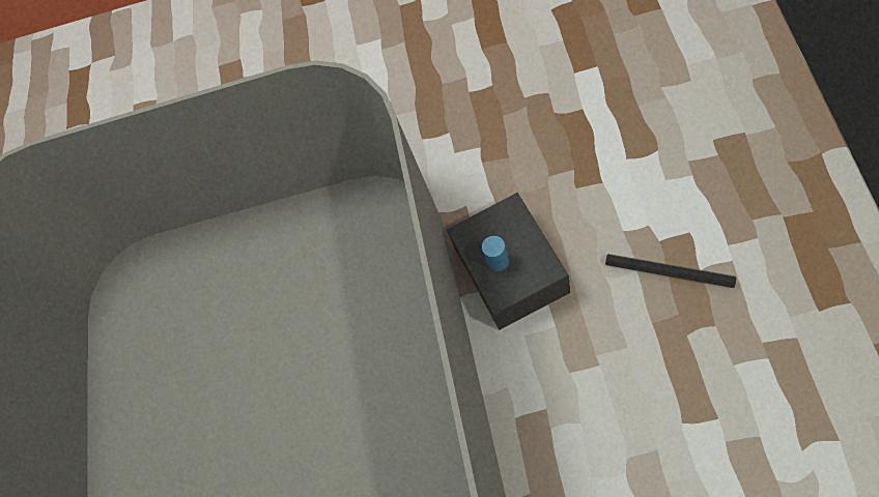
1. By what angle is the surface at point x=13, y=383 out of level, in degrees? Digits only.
90
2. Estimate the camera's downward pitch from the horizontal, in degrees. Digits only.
64
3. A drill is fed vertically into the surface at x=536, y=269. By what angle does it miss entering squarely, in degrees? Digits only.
0
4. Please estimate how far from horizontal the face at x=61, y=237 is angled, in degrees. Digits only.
90
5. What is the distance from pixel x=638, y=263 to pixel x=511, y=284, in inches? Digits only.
3.5
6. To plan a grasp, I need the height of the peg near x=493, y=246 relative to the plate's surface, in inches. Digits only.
1.0
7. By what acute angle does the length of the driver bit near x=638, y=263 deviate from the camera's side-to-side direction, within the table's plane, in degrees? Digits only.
16
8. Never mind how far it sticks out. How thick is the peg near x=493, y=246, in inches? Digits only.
0.6
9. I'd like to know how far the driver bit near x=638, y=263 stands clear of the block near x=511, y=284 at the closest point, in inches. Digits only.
1.2
